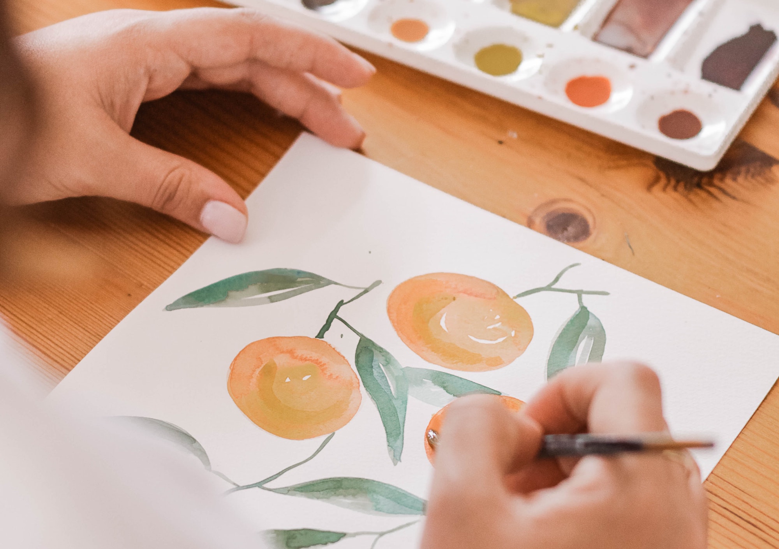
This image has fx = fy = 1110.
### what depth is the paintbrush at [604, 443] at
The paintbrush at [604, 443] has a depth from the camera of 0.430 m.

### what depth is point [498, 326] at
Point [498, 326] has a depth from the camera of 0.588 m.

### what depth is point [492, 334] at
Point [492, 334] has a depth from the camera of 0.586 m.

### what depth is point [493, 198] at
Point [493, 198] has a depth from the camera of 0.644 m.

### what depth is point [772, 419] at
Point [772, 419] has a depth from the camera of 0.554 m.

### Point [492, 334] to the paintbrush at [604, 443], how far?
The estimated distance from the paintbrush at [604, 443] to point [492, 334] is 0.162 m.

